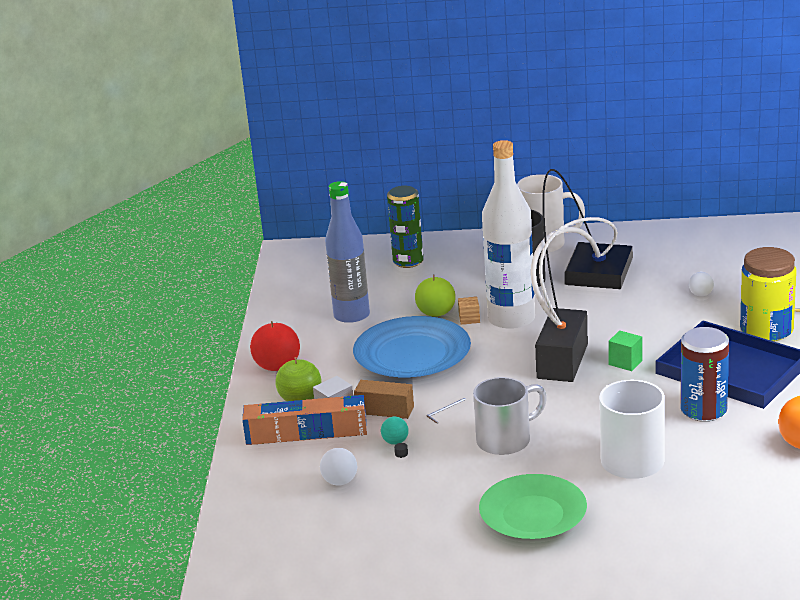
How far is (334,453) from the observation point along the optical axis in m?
2.250

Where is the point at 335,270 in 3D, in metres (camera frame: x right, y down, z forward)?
(-0.103, -0.047, 2.619)

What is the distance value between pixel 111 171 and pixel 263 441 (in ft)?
8.783

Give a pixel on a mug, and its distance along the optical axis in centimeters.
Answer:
[504,414], 227.2 centimeters

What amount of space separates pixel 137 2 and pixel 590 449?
2.911 m

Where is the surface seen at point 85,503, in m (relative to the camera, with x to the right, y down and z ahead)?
(-0.692, 0.447, 3.620)

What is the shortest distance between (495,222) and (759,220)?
588 millimetres

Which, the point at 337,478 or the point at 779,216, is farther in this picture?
the point at 779,216

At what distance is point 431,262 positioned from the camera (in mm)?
2818

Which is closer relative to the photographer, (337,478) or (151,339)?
(337,478)

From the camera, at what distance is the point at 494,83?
2861mm

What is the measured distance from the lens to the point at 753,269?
2.461m

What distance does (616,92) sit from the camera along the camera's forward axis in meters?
2.861

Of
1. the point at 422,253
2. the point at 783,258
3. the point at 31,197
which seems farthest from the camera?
the point at 31,197

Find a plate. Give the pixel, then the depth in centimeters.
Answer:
[533, 506], 218.9 centimeters

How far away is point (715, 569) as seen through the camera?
205.5 centimetres

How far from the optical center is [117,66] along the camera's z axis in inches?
189.26

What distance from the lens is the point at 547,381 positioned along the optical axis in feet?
8.077

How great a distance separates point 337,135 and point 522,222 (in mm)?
527
